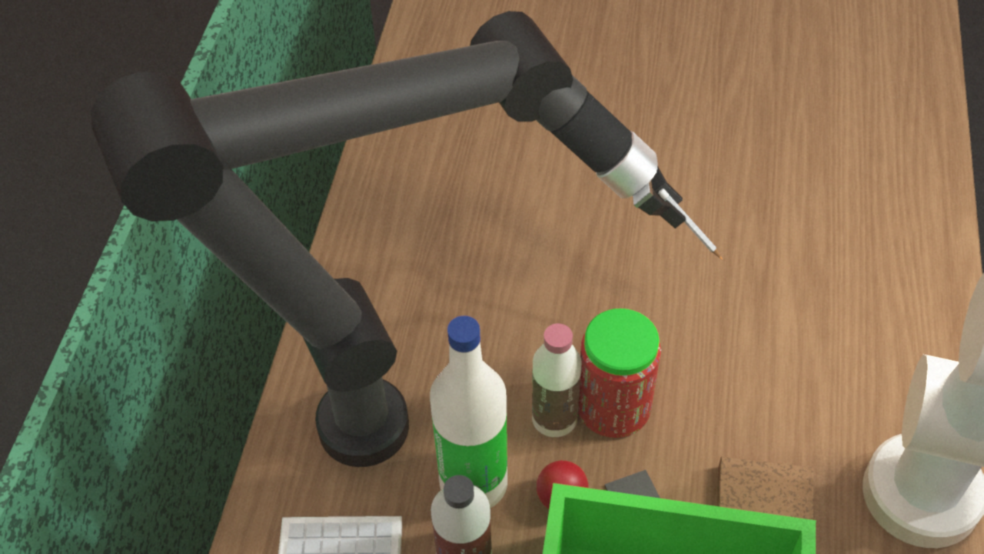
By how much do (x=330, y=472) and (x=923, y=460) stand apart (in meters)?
0.637

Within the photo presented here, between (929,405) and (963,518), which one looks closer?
(929,405)

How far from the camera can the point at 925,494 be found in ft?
4.119

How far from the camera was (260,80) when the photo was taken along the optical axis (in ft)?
5.956

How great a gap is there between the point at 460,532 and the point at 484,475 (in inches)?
3.32

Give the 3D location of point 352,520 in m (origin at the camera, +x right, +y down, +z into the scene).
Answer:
(-0.152, 0.264, 1.307)

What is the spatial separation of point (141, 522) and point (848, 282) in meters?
0.955

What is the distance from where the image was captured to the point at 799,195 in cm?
159.2

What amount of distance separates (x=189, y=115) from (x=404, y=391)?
57.4 centimetres

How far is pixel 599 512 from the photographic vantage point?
1.217m

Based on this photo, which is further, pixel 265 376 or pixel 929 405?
pixel 265 376

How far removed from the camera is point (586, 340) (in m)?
1.285

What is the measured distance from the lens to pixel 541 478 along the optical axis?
129.9 cm

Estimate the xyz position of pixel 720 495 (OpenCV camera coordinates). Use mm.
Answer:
(248, 237, 1304)

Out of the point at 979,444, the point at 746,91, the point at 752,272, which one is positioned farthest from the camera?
the point at 746,91

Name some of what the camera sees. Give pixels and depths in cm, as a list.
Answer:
- jar (618, 372): 126.9 cm

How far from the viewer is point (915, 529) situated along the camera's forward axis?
1268 mm

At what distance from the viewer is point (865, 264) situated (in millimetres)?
1521
